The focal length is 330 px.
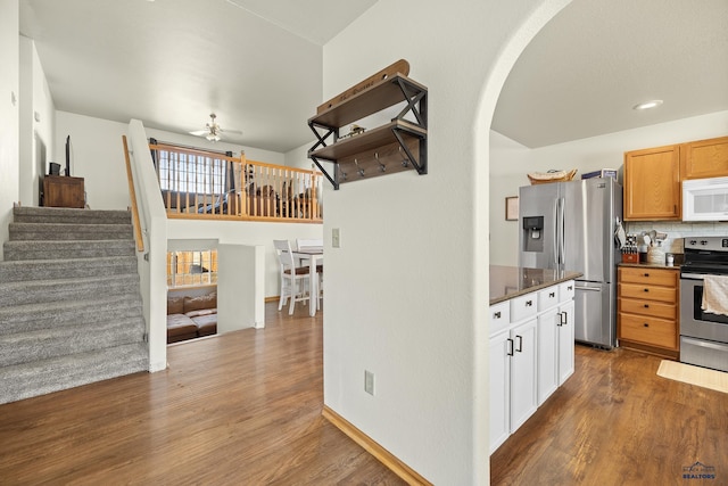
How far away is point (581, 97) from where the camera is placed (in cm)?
314

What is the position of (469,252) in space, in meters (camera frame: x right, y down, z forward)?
(0.42, 0.04, 1.33)

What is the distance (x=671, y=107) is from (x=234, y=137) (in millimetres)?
7147

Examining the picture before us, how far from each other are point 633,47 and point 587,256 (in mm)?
2106

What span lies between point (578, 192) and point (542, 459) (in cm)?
297

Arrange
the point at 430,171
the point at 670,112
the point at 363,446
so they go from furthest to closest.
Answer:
the point at 670,112
the point at 363,446
the point at 430,171

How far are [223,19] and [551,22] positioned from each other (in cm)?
291

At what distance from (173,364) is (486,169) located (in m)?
3.12

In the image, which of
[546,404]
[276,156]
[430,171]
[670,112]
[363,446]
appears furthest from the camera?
[276,156]

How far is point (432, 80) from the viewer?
1471 mm

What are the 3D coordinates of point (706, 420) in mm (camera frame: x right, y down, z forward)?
(2244, 1161, 2152)

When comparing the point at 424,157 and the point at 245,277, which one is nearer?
the point at 424,157

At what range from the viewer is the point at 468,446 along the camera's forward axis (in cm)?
134

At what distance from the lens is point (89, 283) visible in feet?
10.4

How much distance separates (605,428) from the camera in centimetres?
206

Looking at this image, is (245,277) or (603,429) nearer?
(603,429)

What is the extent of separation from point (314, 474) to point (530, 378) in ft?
4.46

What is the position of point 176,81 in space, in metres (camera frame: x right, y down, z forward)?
(-2.55, -2.20, 4.48)

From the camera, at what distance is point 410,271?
62.3 inches

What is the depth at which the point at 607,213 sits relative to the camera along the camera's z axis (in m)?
3.53

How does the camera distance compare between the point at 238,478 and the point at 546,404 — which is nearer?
the point at 238,478

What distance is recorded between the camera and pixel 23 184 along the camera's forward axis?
4020 mm

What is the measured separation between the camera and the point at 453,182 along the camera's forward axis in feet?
4.54
